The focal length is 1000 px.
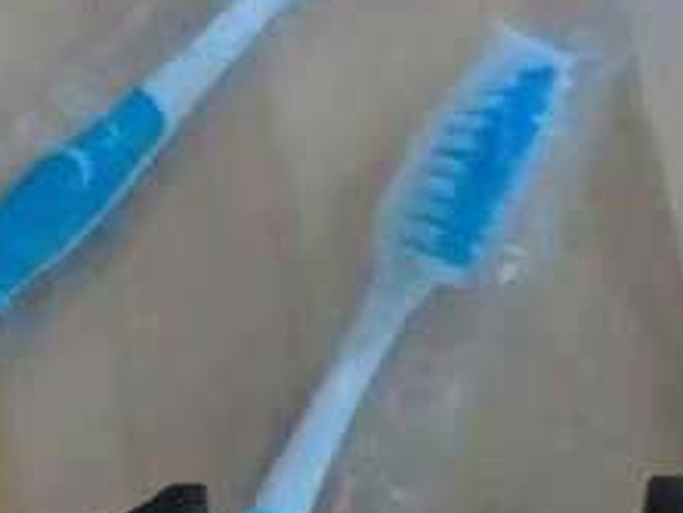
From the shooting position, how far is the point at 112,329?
13.0cm

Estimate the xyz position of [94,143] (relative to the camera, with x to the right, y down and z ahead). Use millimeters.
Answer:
(-32, -14, 132)

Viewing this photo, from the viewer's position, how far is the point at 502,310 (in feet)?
0.392

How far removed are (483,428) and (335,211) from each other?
1.27 inches

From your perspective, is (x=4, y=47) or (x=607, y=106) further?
(x=4, y=47)

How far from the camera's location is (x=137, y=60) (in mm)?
137

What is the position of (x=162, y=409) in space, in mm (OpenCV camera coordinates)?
(-23, 19, 126)

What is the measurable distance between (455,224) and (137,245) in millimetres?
41

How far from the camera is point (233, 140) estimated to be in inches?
5.15

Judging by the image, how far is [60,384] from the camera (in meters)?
0.129

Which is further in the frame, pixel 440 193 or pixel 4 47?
pixel 4 47

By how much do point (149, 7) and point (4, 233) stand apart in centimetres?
3.6

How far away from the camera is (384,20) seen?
13.0cm

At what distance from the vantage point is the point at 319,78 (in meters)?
0.130

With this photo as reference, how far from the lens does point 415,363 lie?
12.0 cm

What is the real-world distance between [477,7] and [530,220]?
2.8cm

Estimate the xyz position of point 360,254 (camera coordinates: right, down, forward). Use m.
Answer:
(0.002, 0.000, 0.124)

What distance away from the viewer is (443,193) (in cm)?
12.1

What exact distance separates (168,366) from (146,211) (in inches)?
0.80
